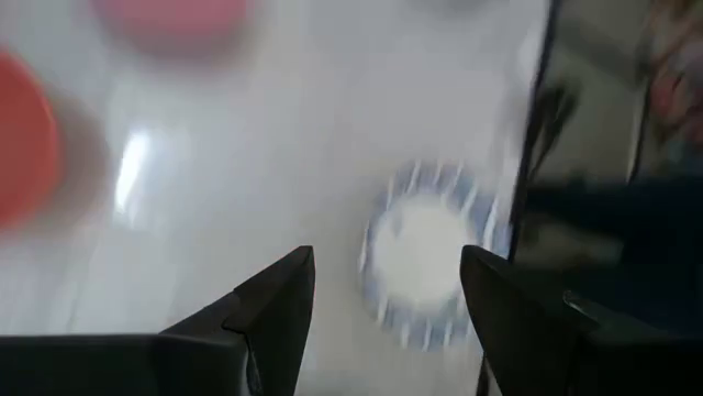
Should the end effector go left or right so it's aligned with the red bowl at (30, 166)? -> Left.
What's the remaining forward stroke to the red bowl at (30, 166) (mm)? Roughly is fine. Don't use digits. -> One hundred forty-eight millimetres.
